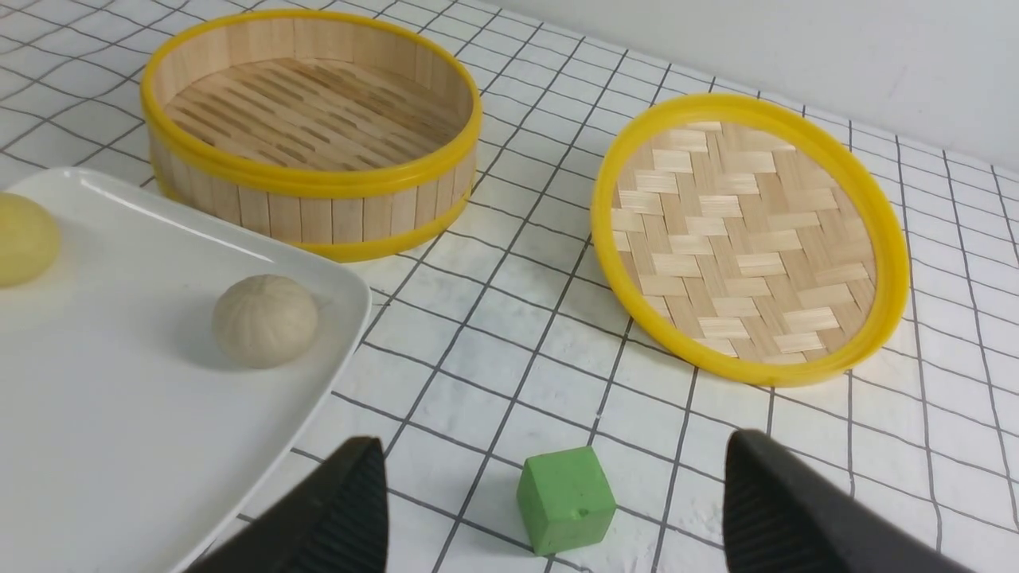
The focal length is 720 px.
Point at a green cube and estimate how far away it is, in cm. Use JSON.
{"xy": [565, 496], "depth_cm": 33.2}
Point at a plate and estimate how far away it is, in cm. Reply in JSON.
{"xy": [120, 413], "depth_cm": 36.0}
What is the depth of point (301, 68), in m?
0.58
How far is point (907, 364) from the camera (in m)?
0.49
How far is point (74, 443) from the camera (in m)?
0.34
